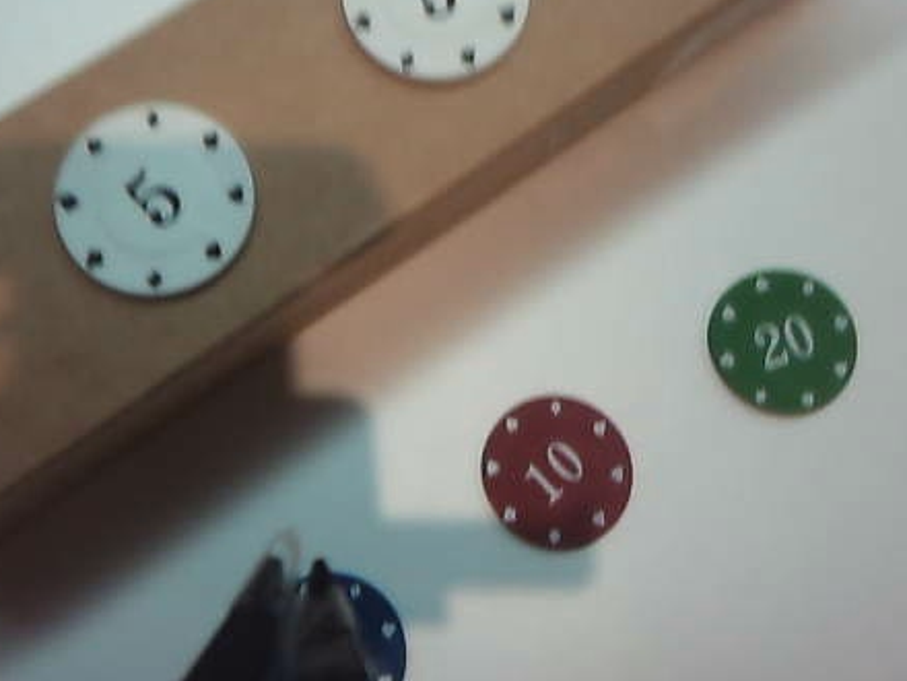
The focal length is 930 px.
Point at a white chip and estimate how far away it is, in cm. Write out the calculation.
Position in the image: (155, 184)
Opposite edges: (54, 199), (254, 199)
Apparent span = 254 - 54 = 200 px
Physical span ~ 3.9 cm
Distance = focal length * physical span / apparent span = 930 * 3.9 / 200 = 18.1 cm
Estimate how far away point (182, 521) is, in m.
0.24
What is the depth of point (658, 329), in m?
0.25
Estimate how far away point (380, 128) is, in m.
0.19
